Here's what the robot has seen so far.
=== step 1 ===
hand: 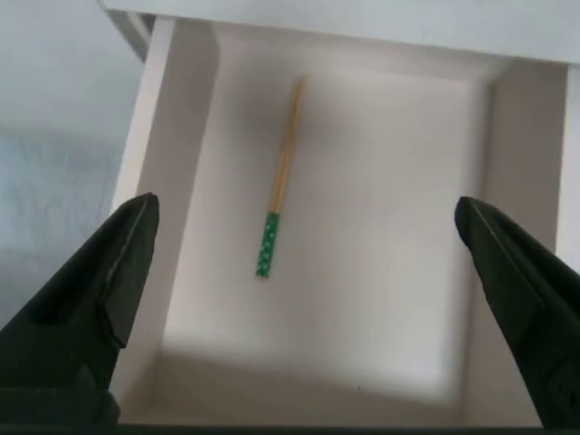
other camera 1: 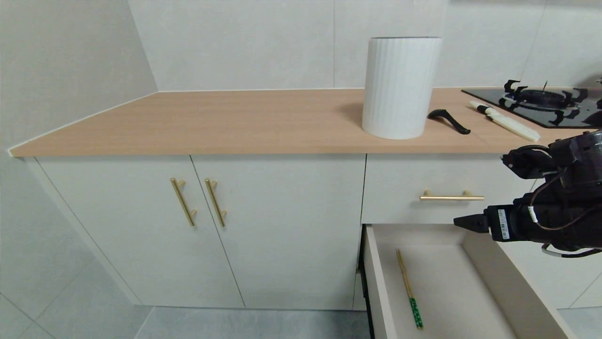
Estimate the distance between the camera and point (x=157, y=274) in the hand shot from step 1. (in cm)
approximately 40.0 centimetres
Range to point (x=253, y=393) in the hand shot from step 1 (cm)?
approximately 43.5 centimetres
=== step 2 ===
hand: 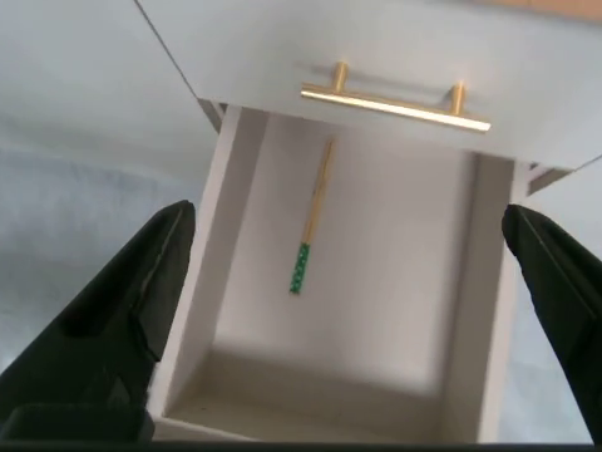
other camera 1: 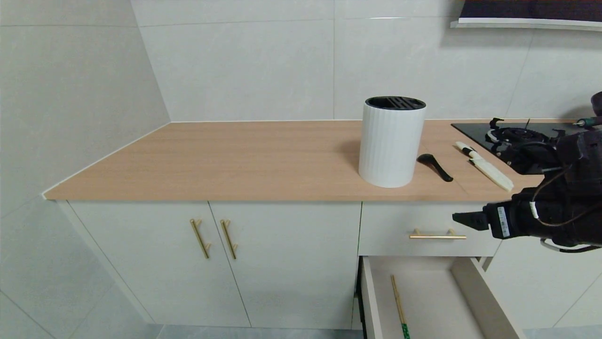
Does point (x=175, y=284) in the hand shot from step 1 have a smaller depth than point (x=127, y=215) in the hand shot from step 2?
yes
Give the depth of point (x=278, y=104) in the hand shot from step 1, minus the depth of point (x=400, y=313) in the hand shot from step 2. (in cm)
-11.0 centimetres
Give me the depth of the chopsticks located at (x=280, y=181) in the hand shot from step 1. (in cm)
approximately 45.5 centimetres
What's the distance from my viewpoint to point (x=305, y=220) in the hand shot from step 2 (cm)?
approximately 61.7 centimetres
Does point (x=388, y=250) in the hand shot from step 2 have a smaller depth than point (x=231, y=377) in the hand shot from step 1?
no
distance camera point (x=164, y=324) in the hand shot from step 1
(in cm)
approximately 43.8 centimetres
